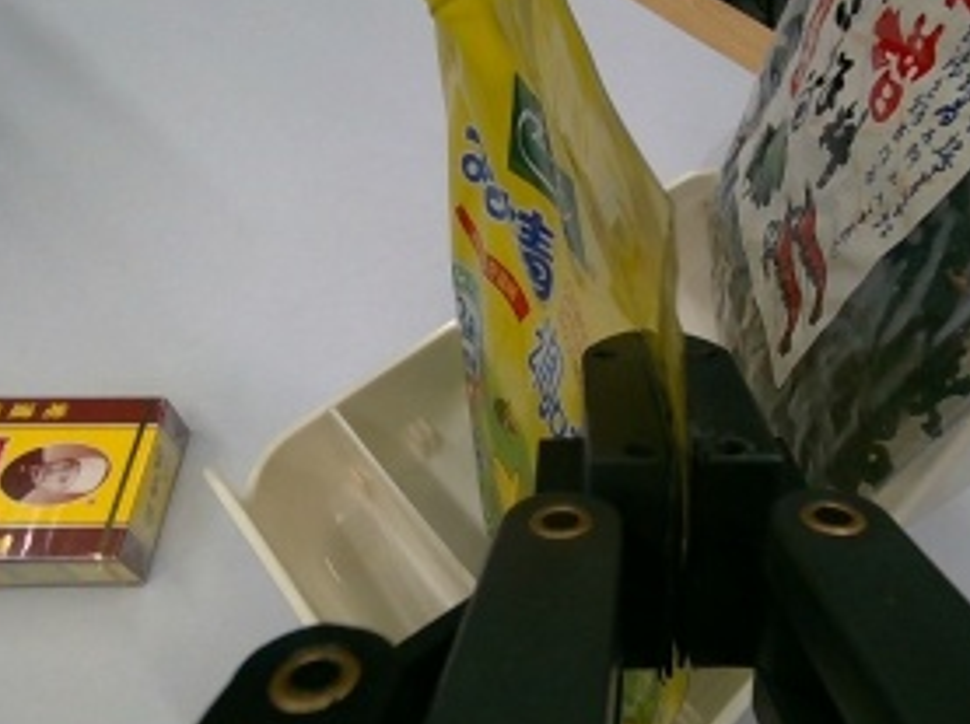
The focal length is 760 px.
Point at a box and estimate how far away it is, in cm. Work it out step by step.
Pixel: (8, 491)
Opposite edges: (17, 400), (17, 582)
Span in the image = 582 - 400 = 182 px
True span: about 6.2 cm
Depth = focal length * true span / span in the image = 760 * 6.2 / 182 = 25.9 cm
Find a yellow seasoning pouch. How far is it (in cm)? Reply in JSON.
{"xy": [600, 274], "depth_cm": 11.0}
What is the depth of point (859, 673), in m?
0.05
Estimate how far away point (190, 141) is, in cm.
37.8
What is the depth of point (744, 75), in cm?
43.9
